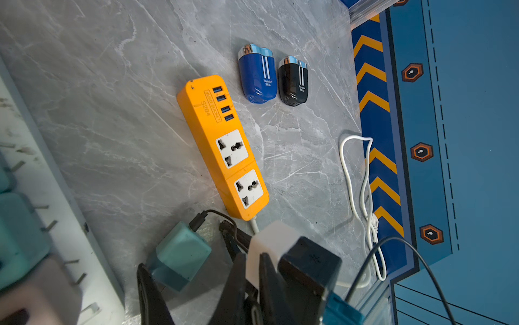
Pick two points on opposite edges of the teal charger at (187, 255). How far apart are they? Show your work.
Real size ≈ 4.5 cm
Endpoints: (165, 237), (201, 266)
Size in pixels = √((201 − 165)² + (266 − 237)²) = 46 px
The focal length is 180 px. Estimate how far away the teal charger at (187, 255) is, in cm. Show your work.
Depth = focal length × real size / size in pixels = 180 × 4.5 / 46 = 17.6 cm
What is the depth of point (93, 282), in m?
0.14
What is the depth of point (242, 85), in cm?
26.5
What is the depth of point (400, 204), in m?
0.51
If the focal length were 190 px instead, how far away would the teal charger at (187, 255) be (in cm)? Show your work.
Depth = focal length × real size / size in pixels = 190 × 4.5 / 46 = 18.6 cm
